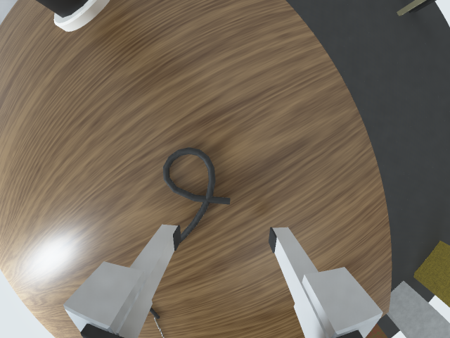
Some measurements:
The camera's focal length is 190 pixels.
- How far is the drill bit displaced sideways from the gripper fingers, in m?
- The lateral offset of the drill bit from the gripper fingertips is 0.089 m left.
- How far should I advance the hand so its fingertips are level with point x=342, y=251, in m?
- Along the tool axis, point x=342, y=251 sits beyond the tool tip by 0.026 m.
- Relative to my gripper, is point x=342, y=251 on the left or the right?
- Aligning the TCP with point x=342, y=251 requires a shift to the right.
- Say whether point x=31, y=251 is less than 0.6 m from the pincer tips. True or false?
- true
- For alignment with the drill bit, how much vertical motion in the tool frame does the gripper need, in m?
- Looking through the wrist camera, the vertical separation between the gripper's forward line and the drill bit is 0.168 m down.
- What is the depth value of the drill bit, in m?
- In camera coordinates, the drill bit has a depth of 0.175 m.
